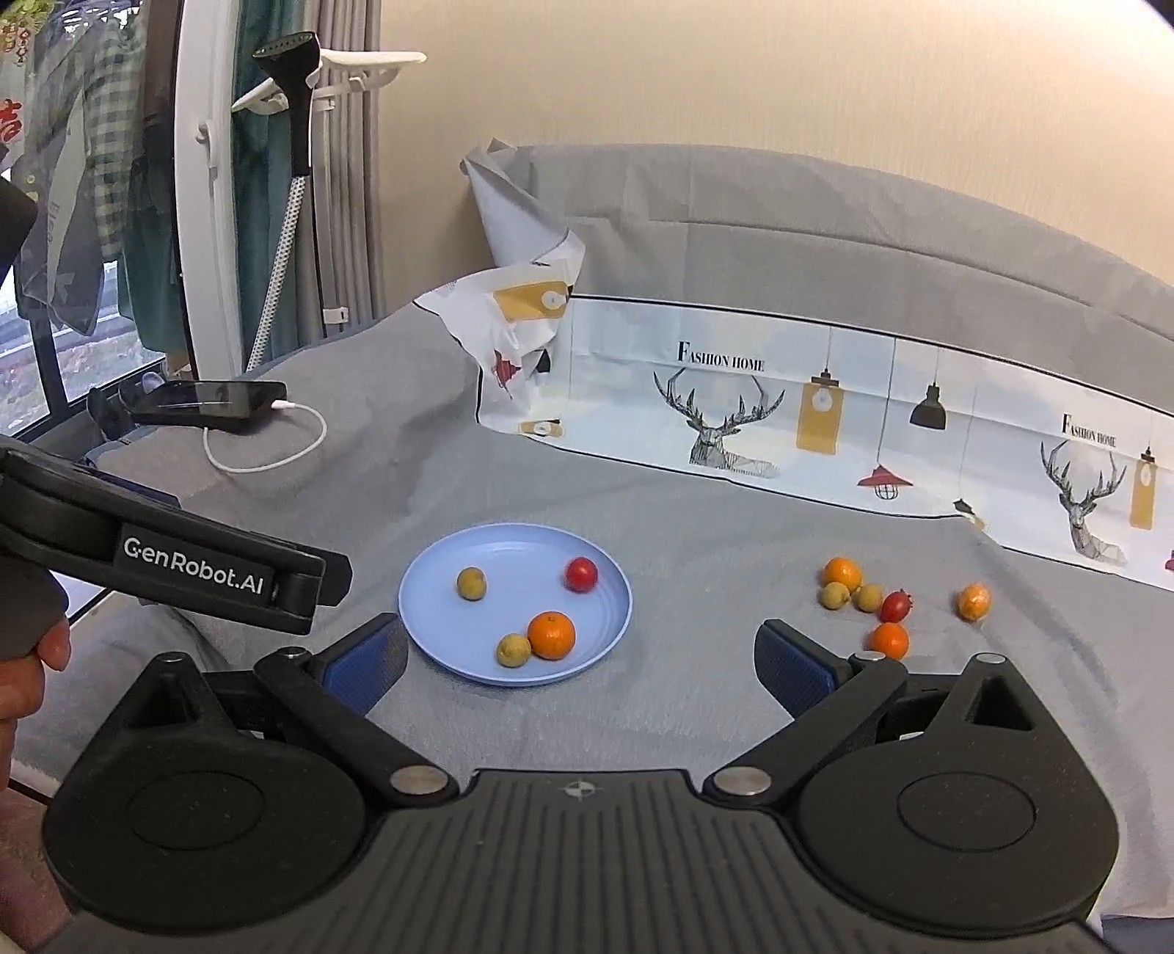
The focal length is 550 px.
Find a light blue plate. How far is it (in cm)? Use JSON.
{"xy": [439, 646], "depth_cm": 41.5}
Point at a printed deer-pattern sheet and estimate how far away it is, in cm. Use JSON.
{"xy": [806, 410], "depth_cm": 73.0}
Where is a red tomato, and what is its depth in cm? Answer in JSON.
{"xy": [582, 572], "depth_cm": 47.4}
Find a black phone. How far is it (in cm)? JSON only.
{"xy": [210, 400], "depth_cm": 40.9}
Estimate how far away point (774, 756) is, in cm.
6.2
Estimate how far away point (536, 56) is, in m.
0.786
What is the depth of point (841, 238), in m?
0.637
